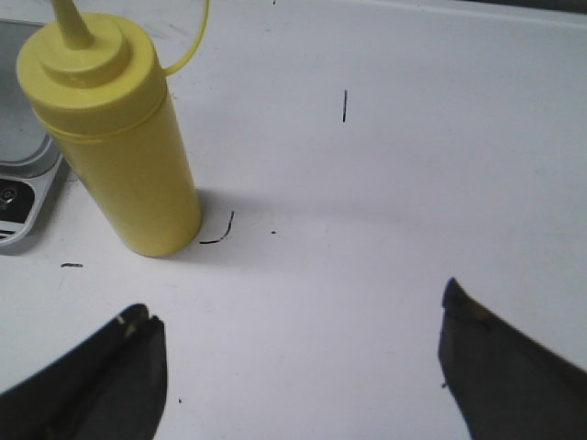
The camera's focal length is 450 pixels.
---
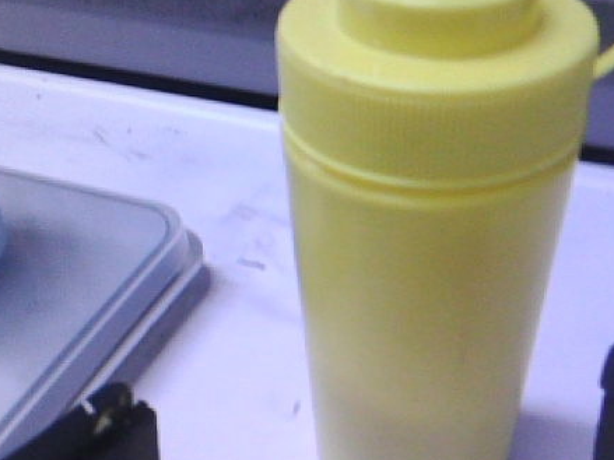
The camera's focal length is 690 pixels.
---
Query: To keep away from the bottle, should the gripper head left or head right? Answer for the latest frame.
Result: Left.
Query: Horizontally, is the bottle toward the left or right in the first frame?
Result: Left.
